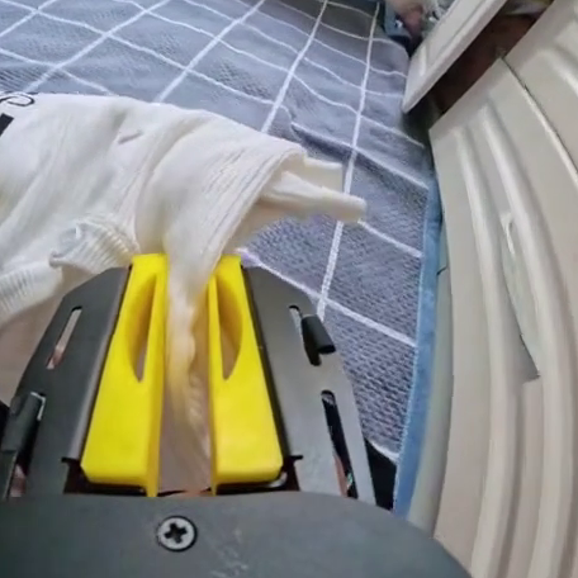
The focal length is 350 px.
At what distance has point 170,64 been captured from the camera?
0.537 m

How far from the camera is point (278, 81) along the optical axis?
25.23 inches

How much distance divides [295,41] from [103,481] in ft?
3.199

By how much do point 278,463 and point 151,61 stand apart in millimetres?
676

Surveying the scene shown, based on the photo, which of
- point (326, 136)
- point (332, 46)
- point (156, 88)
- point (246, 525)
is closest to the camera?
point (246, 525)

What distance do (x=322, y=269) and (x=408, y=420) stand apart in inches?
9.20

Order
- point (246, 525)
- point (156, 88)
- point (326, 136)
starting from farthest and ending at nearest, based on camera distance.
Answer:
1. point (326, 136)
2. point (156, 88)
3. point (246, 525)

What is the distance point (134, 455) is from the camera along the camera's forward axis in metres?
0.059

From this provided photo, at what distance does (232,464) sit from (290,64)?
0.832 metres

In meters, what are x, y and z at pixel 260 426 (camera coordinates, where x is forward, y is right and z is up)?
(0.070, -0.005, -0.028)

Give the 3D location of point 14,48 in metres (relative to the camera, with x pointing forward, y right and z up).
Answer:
(0.402, -0.463, 0.428)

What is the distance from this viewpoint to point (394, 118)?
2.430ft

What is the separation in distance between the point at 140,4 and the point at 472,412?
0.961 m

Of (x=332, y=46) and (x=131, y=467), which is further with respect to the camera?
(x=332, y=46)

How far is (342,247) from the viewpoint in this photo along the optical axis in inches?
20.63

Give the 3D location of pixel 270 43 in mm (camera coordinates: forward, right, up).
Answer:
(713, -17, 570)

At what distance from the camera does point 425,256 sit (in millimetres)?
588

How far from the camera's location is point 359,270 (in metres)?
0.519

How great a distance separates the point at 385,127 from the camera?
712 millimetres

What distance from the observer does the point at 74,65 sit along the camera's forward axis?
1.461 feet

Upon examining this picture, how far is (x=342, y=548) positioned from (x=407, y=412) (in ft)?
1.480

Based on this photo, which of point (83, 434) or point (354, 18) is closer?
point (83, 434)
